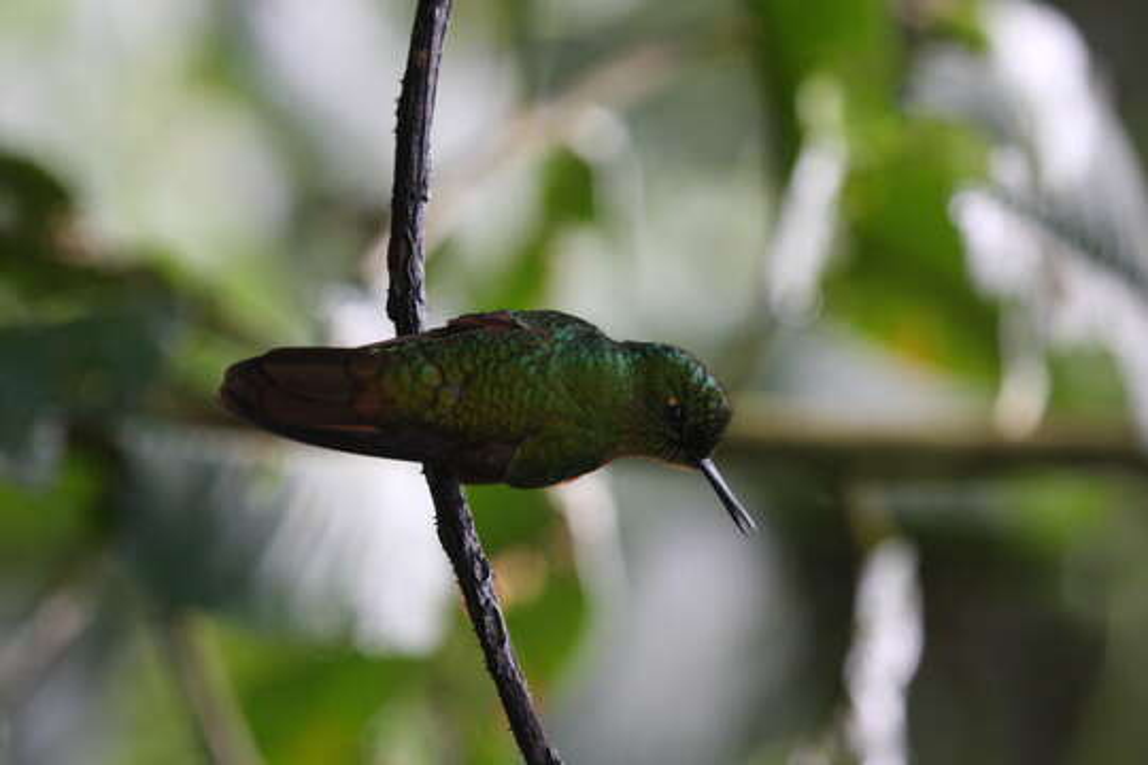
For the hummingbird at pixel (496, 400), the width is 1.1 inches.
In camera coordinates, the hummingbird at pixel (496, 400) has a depth of 17.8 inches.
